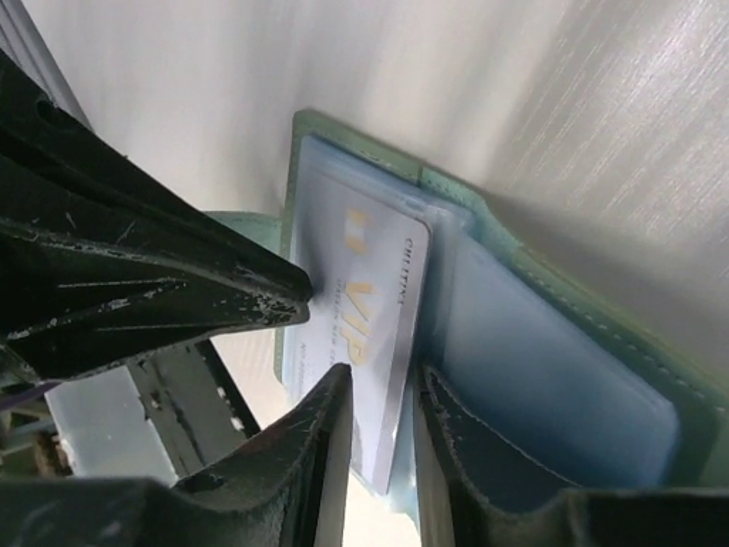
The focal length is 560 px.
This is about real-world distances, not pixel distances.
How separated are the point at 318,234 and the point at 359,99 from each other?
41 mm

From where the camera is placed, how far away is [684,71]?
0.288 ft

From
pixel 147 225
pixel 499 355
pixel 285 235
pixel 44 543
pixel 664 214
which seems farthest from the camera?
pixel 285 235

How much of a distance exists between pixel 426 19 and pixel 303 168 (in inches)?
2.35

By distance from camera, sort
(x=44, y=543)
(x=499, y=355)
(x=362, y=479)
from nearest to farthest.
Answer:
1. (x=44, y=543)
2. (x=499, y=355)
3. (x=362, y=479)

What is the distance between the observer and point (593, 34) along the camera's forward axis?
0.324 ft

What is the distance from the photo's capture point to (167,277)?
0.15 meters

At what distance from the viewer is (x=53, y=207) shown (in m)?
0.13

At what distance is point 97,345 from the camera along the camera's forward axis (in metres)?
0.17

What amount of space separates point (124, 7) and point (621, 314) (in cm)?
28.0

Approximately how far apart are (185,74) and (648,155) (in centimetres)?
20.2

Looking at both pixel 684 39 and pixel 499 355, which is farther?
pixel 499 355

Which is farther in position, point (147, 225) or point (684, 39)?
point (147, 225)

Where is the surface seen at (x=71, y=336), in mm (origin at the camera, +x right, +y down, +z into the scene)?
(-86, 19, 168)

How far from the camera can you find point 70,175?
0.14 metres

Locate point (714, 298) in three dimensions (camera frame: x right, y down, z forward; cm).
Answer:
(5.9, 0.4, 9.0)

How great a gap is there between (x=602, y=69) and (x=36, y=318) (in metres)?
0.15

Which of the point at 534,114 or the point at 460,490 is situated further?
the point at 534,114

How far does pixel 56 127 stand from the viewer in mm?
141

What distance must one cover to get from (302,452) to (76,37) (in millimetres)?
364

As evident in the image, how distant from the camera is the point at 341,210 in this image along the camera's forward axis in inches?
6.21

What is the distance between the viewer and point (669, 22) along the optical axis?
3.47 inches

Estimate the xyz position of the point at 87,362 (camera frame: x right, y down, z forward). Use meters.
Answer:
(-0.081, 0.026, 0.167)
